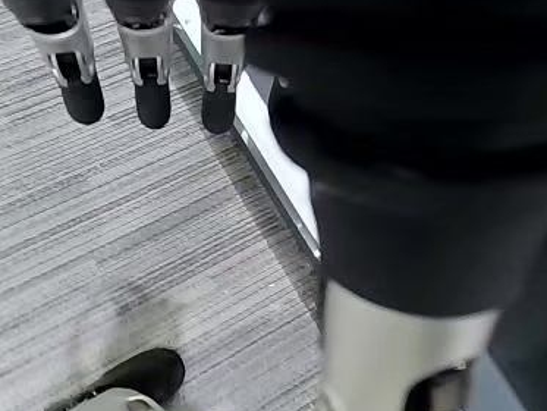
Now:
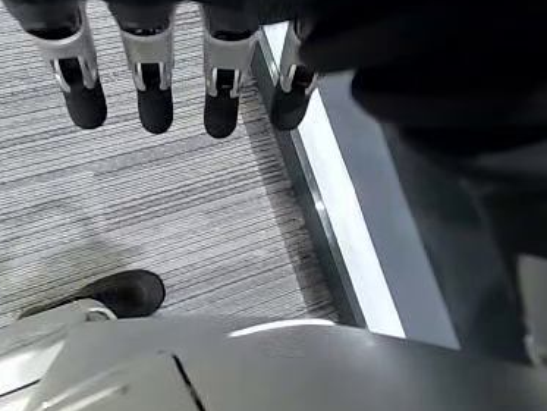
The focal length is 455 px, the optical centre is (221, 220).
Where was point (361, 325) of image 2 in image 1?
hidden
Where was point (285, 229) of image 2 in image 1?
[295, 278]
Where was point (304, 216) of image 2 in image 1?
[311, 262]
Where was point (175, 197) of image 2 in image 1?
[178, 268]
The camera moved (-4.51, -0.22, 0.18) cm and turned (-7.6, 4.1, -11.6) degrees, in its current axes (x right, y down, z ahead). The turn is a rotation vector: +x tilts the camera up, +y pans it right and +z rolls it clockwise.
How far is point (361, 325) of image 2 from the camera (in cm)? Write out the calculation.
In image 1: hidden, so can't triangulate
Depth ≈ 52.7 cm
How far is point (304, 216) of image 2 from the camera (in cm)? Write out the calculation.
In image 1: (311, 262)
Lens distortion: small
With the camera's turn undone = (311, 262) rotated by (7.6, -4.1, 11.6) degrees = (273, 215)
Parallax in x = 273 − 304 = -31 px
Pixels from centre = 273 − 221 = 52 px
Depth = (focal length × move right − pixels from centre × move ahead) ÷ parallax = (455 × (-4.51) − 52 × 0.18) ÷ (-31) = (-2052.05 − 9.36) ÷ (-31) = -2061.41 ÷ (-31) = 66.5 cm
